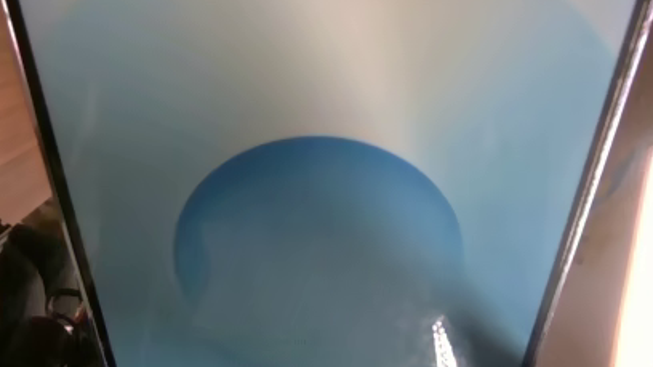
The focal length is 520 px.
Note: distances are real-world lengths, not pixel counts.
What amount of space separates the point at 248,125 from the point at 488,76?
29 mm

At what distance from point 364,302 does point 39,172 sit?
679 mm

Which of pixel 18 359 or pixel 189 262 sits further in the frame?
pixel 18 359

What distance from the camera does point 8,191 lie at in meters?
0.579

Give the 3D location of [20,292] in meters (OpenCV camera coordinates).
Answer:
(-0.912, 0.324, 1.501)

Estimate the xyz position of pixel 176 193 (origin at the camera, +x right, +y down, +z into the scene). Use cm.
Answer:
(-2.0, 0.1, 6.8)

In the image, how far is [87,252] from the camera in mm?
71

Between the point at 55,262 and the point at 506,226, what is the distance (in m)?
1.869

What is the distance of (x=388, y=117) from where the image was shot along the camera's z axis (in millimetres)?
64

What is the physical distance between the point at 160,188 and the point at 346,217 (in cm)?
2.5

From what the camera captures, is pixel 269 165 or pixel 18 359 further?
pixel 18 359

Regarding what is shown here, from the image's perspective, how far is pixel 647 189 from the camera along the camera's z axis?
209.5cm

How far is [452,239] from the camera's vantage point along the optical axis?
7.1 cm

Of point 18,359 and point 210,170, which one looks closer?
point 210,170

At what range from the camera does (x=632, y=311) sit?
202.1 centimetres

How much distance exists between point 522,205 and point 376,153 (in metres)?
0.021

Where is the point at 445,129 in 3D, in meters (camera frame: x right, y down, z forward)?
(0.015, -0.007, 0.064)

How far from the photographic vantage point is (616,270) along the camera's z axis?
7.214 feet

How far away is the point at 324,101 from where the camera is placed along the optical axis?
6.3cm

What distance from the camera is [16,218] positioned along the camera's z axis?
2.208 feet
